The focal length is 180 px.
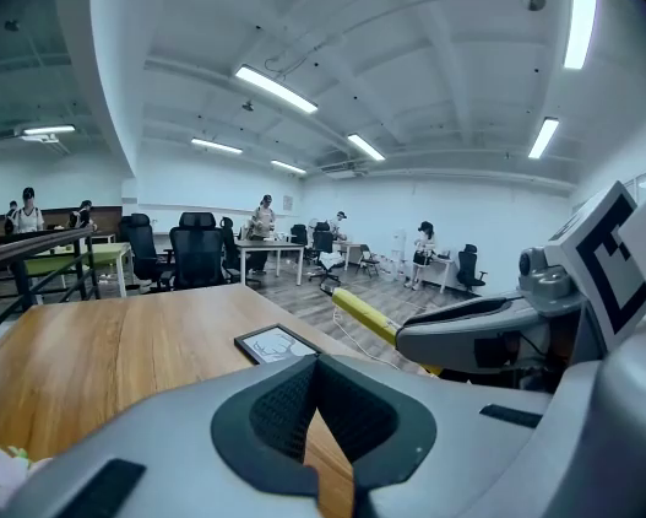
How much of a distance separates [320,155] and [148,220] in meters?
5.251

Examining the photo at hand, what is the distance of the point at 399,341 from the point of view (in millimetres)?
133

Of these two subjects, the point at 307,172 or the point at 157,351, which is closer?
the point at 157,351

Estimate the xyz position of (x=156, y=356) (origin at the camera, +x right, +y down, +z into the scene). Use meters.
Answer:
(-0.387, 0.225, 0.304)

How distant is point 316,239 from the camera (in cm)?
390.7

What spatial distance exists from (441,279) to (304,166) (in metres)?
5.344

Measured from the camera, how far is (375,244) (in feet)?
17.198

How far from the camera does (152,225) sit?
3.692m

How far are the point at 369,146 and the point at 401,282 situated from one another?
10.451ft

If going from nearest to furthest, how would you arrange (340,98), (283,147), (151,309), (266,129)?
(151,309) → (340,98) → (266,129) → (283,147)

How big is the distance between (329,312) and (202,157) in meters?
5.313

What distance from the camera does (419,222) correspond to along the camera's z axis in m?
4.520

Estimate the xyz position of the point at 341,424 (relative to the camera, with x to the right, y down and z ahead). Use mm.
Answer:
(10, 84, 75)

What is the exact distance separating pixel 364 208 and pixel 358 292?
3046mm

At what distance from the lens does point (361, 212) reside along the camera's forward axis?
5508 mm

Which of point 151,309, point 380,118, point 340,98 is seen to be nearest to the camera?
point 151,309

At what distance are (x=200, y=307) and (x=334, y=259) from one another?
10.318 feet

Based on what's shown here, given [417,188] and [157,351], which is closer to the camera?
[157,351]

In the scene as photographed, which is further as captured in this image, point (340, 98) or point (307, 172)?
point (307, 172)

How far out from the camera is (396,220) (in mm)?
4887

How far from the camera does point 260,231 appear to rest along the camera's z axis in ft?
11.493

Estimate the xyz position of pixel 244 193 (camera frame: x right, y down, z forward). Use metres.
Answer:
(-2.447, -2.092, 5.394)

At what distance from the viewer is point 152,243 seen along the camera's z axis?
1.954 m
